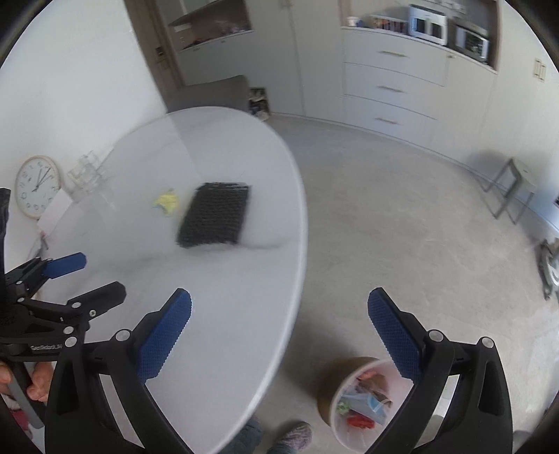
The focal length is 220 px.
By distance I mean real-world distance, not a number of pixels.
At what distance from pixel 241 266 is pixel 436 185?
1.612 metres

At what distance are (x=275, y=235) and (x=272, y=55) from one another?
195.1 cm

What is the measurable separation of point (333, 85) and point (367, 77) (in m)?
0.320

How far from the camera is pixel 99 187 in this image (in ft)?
1.778

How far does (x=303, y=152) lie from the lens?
165.5cm

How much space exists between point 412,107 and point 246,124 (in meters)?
1.507

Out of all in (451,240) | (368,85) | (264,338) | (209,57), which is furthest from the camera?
(209,57)

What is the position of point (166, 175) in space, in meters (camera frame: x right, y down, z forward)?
(-0.280, -0.137, 0.474)

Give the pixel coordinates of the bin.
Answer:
(363, 409)

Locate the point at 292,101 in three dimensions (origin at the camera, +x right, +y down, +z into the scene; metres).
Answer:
(0.132, -1.261, 1.839)

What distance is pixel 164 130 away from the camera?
25.79 inches

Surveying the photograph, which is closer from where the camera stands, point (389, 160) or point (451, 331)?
point (451, 331)

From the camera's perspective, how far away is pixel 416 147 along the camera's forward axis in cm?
151.6

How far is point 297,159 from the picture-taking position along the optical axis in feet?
5.294

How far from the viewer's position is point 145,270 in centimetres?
32.8

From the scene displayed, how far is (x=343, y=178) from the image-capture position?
142.9cm

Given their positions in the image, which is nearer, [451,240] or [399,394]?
[399,394]

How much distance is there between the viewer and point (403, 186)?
51.96 inches
